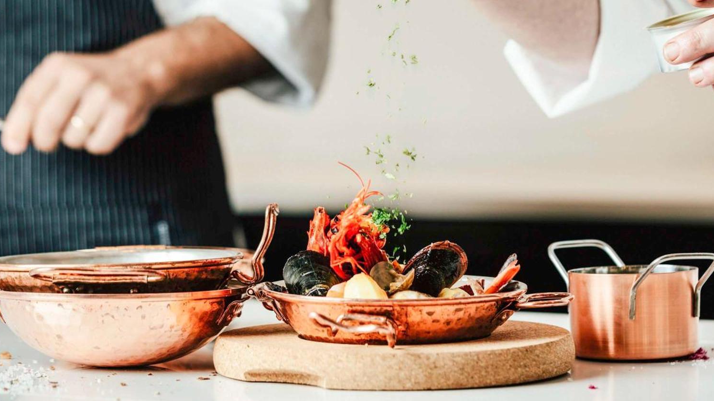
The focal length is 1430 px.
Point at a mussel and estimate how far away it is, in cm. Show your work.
Pixel: (437, 267)
Edge pixels: (411, 286), (463, 250)
Size in the image = sqrt((463 - 411)^2 + (286 - 250)^2) = 63 px
True size ≈ 4.5 cm
Depth = focal length * true size / size in the image = 1430 * 4.5 / 63 = 102.1 cm
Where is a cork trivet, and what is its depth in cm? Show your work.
Pixel: (395, 363)
Edge pixels: (215, 360), (570, 357)
Size in the image = sqrt((570 - 215)^2 + (360 - 357)^2) = 355 px
True size ≈ 23.7 cm
Depth = focal length * true size / size in the image = 1430 * 23.7 / 355 = 95.5 cm
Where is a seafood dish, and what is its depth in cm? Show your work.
Pixel: (388, 286)
Edge pixels: (256, 286), (566, 303)
Size in the image = sqrt((566 - 256)^2 + (303 - 286)^2) = 310 px
True size ≈ 21.5 cm
Depth = focal length * true size / size in the image = 1430 * 21.5 / 310 = 99.2 cm
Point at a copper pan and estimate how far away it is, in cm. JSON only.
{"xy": [113, 264], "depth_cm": 98.2}
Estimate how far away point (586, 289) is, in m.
1.02
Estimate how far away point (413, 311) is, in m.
0.95
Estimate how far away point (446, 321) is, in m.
0.96
